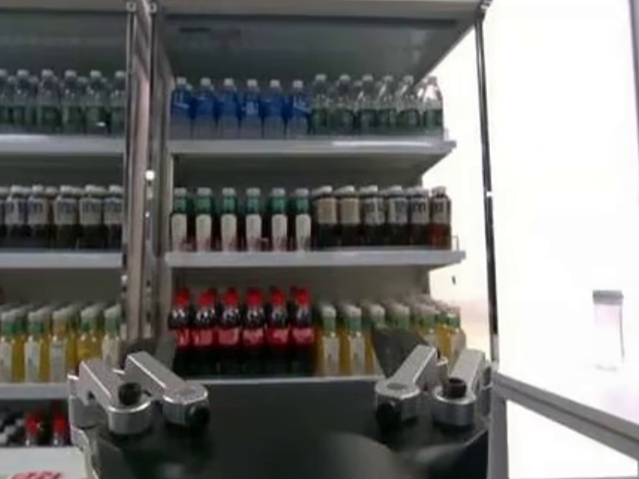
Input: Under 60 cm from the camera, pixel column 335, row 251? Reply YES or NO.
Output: NO
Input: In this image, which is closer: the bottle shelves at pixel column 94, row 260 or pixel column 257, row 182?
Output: The bottle shelves at pixel column 94, row 260
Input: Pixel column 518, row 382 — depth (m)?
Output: Around 1.141 m
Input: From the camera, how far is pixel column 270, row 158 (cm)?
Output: Around 157.4 cm
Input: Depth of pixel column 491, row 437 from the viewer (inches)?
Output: Around 49.7 in
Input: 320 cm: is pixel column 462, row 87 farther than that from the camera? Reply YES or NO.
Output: NO
